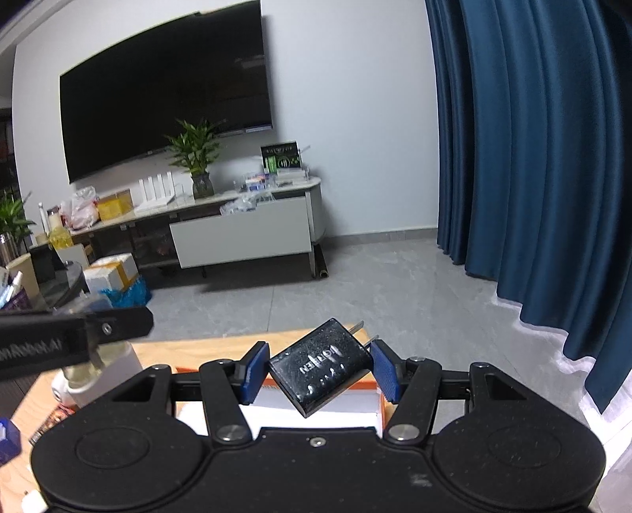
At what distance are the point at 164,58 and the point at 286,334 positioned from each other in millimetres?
1684

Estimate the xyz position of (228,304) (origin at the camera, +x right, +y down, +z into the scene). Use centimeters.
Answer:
(-40.9, 12.2, 130.6)

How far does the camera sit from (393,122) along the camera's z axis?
1.409 meters

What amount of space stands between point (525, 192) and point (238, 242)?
3.835 ft

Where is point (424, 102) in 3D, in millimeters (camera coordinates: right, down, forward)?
(584, -968, 1340)

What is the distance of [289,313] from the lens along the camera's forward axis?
47.04 inches

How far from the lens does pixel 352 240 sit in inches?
68.43

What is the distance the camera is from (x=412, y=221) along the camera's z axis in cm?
169.7

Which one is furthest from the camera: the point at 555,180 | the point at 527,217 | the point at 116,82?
the point at 116,82

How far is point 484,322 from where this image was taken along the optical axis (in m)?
0.985

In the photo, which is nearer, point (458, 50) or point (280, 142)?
point (458, 50)

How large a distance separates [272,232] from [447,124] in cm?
102.3

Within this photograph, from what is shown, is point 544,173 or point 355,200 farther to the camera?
point 355,200

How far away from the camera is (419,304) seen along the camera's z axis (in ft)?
3.795

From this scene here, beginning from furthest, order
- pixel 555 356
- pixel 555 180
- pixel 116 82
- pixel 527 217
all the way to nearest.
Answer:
pixel 116 82 → pixel 527 217 → pixel 555 356 → pixel 555 180

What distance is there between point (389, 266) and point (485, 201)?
23.22 inches

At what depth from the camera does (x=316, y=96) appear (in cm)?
134.8

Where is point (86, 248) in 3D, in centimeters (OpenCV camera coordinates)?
(-127.1, -16.2, 124.4)

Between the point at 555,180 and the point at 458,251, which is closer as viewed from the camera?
the point at 555,180

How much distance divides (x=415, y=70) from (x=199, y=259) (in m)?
1.502

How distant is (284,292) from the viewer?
1.351 m

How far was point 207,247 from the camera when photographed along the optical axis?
1.226 meters

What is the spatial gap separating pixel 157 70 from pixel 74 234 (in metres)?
1.029
